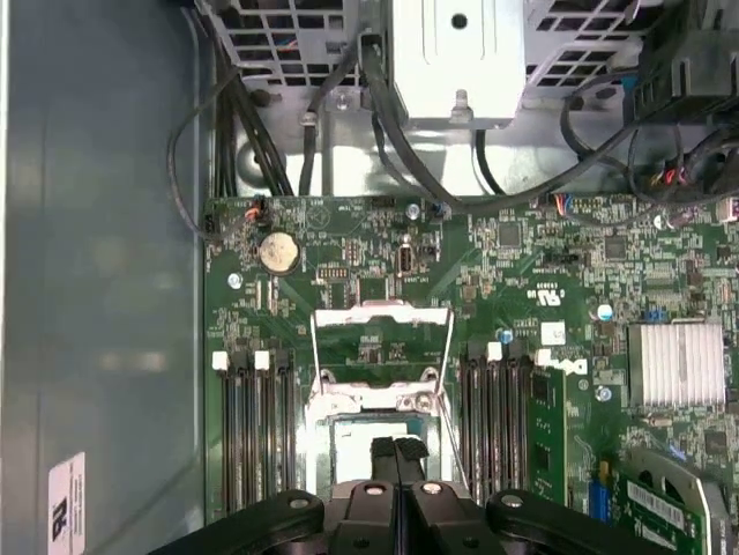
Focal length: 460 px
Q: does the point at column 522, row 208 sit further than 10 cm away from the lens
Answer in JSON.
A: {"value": true}
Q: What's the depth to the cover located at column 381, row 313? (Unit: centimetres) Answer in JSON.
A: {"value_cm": 23.8}
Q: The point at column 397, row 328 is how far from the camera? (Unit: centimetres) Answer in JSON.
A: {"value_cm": 24.2}
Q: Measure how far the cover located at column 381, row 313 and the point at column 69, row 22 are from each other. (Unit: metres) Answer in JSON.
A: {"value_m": 0.169}
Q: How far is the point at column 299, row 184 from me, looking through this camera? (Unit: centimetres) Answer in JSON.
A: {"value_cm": 25.6}
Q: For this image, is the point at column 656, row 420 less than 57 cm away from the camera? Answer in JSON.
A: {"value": true}
